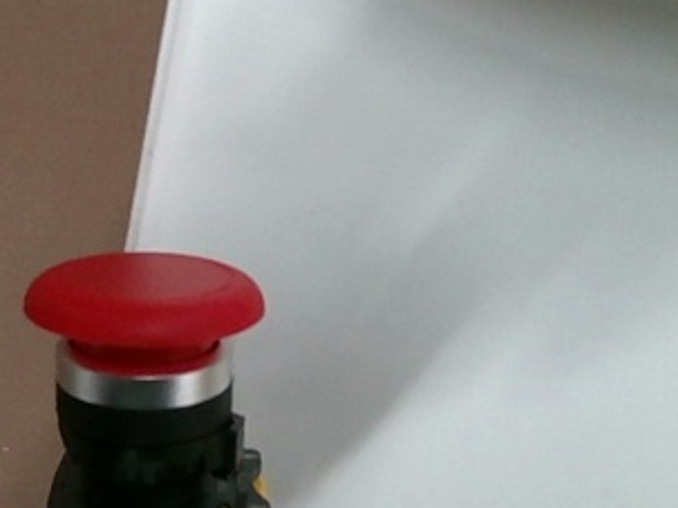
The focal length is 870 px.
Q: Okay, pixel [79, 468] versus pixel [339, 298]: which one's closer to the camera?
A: pixel [79, 468]
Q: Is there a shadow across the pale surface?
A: Yes, a soft shadow falls across it.
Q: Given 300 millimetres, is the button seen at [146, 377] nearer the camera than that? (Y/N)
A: Y
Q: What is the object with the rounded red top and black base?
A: It is a mushroom-shaped push button, like an emergency stop.
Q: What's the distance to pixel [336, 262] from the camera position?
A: 202 millimetres
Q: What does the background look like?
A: A pale, smooth panel beside a brown surface.
